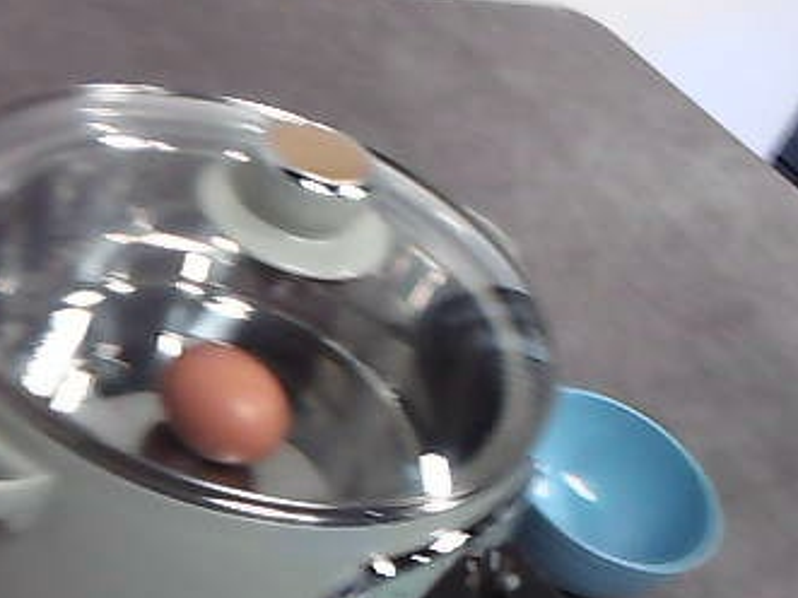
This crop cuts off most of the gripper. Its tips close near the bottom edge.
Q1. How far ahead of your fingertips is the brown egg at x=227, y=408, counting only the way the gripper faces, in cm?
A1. 27.8 centimetres

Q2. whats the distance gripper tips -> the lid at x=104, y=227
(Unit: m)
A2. 0.360 metres

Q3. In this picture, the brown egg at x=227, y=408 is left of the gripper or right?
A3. left

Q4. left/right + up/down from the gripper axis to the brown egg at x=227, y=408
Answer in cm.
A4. left: 10.2 centimetres; down: 9.5 centimetres

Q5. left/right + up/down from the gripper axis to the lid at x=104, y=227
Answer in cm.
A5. left: 15.7 centimetres; down: 3.4 centimetres

